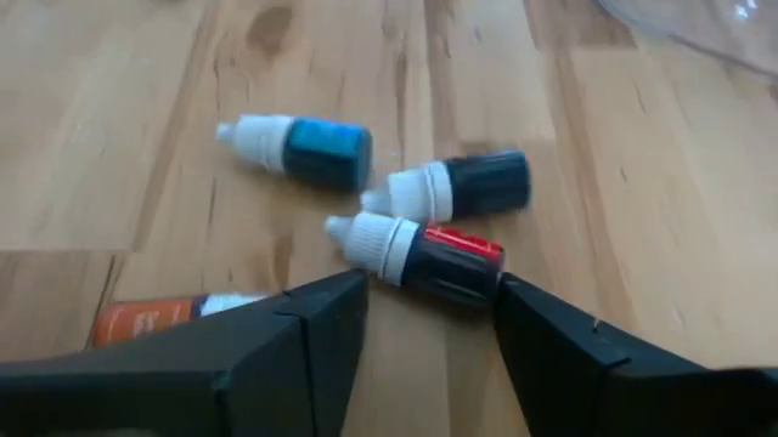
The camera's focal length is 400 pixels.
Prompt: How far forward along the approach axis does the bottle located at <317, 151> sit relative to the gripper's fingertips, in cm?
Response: 1.7

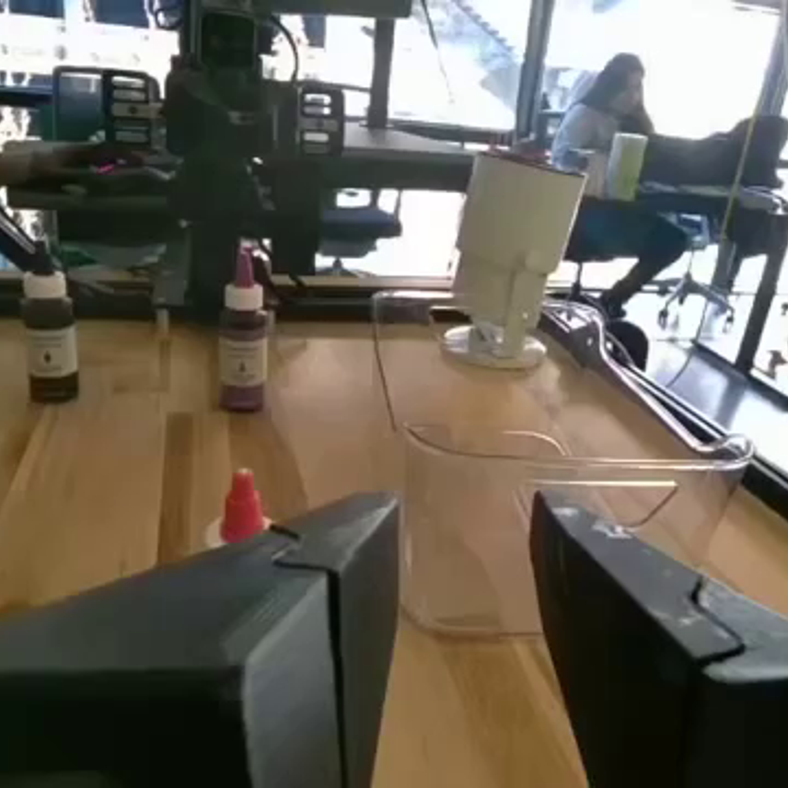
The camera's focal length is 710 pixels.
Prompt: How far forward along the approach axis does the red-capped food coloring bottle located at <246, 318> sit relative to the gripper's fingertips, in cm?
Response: 41.8

